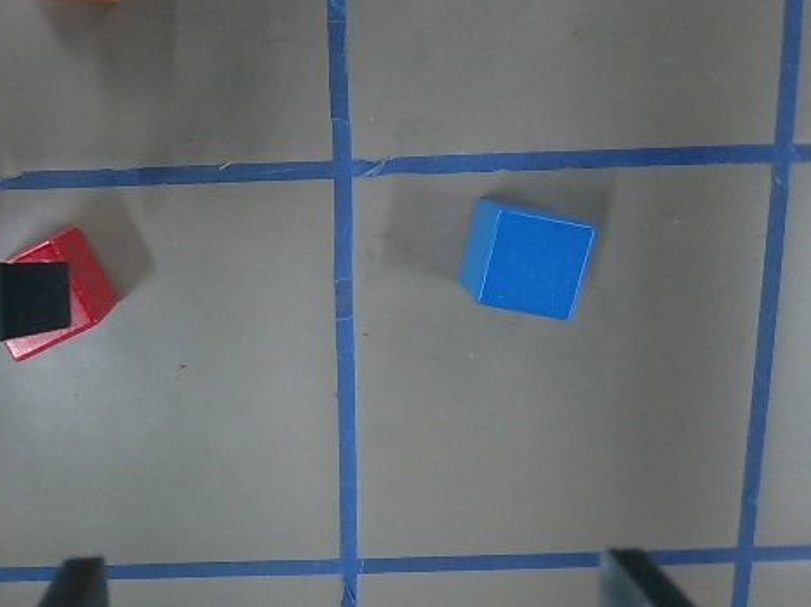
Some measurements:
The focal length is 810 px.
After a quarter turn clockwise, is the red block at pixel (89,287) below or above the blue block at pixel (526,254)?
above
Which side of the red block at pixel (89,287), left or right as the camera sees it, would you poke so that it slides farther from the blue block at pixel (526,254)?
right
